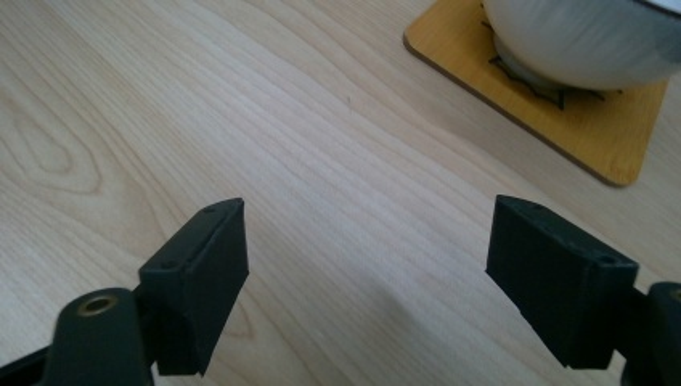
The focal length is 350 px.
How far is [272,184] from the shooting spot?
140 millimetres

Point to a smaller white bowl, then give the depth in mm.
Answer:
(585, 41), 138 mm

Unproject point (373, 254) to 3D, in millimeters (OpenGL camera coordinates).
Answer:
(13, -24, -135)

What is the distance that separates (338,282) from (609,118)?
0.175 meters

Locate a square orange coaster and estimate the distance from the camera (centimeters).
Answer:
(595, 134), 18.1 centimeters

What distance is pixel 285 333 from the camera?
117 millimetres

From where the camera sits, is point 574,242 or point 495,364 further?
point 495,364

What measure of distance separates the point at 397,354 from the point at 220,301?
0.233 feet

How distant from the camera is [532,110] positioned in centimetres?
18.0

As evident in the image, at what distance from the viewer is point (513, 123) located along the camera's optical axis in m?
0.178

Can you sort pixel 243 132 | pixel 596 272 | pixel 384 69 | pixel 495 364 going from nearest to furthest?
1. pixel 596 272
2. pixel 495 364
3. pixel 243 132
4. pixel 384 69

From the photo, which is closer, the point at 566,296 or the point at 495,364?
the point at 566,296

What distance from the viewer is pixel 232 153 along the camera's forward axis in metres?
0.142

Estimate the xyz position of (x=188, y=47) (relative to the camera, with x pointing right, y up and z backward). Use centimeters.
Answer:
(-7.1, 6.8, -16.2)

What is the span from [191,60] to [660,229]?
0.234 meters

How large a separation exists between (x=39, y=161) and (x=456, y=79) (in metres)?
0.186

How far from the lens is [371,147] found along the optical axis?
0.512 ft

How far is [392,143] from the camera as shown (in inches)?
6.25

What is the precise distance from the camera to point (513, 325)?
0.434 ft
